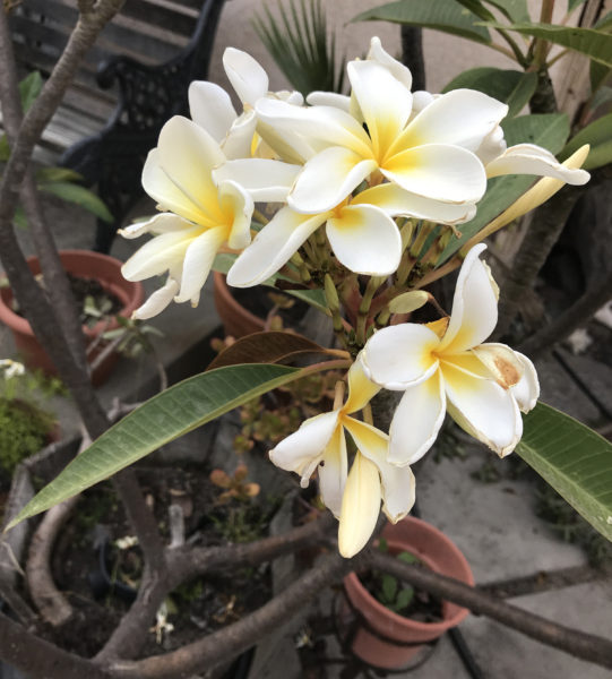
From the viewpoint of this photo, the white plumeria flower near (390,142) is 36.5 cm away.
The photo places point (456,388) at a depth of 35.9 cm.
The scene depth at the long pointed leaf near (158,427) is 39.5 cm.
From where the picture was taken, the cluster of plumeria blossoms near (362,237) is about 34.8 cm away.
